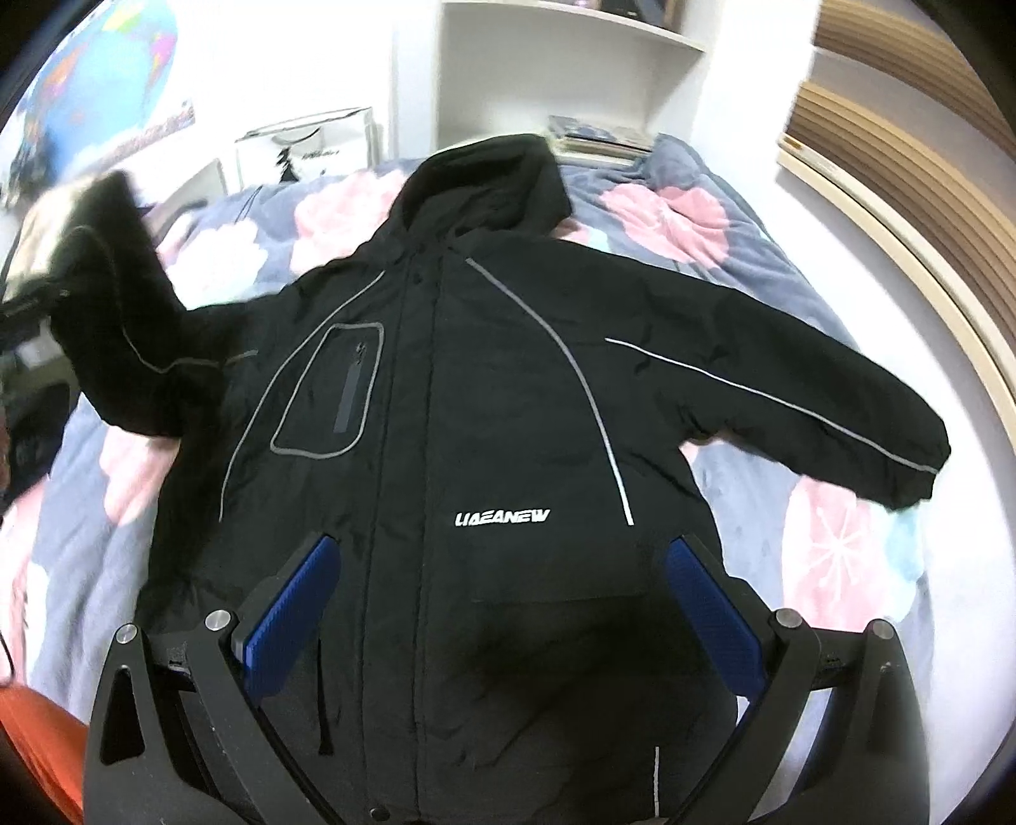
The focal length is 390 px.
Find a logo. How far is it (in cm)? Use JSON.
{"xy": [502, 518], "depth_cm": 30.3}
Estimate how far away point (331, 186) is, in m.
0.585
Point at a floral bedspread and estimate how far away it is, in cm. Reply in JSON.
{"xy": [826, 540], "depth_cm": 30.8}
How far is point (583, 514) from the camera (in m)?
0.310
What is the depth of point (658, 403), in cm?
36.7
